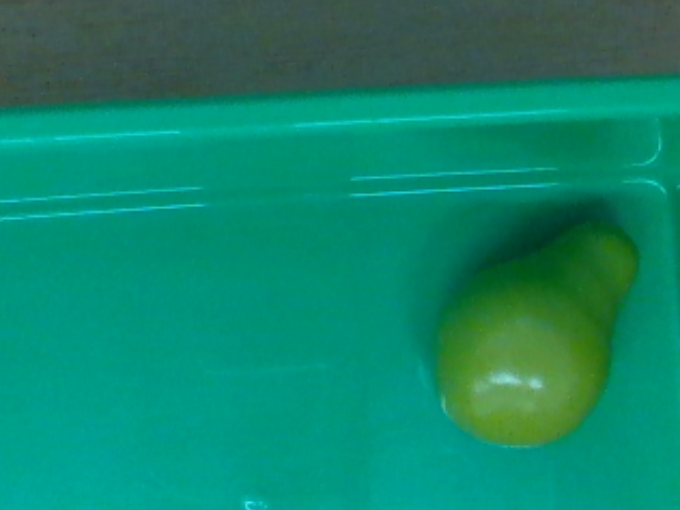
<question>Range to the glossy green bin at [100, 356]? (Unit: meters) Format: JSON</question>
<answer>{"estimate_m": 0.504}</answer>
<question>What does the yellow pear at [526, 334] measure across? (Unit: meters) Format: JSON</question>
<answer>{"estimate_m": 0.058}</answer>
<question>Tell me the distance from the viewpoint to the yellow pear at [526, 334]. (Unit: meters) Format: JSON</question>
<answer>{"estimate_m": 0.458}</answer>
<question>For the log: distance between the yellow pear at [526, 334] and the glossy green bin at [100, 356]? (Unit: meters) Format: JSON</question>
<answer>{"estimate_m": 0.166}</answer>
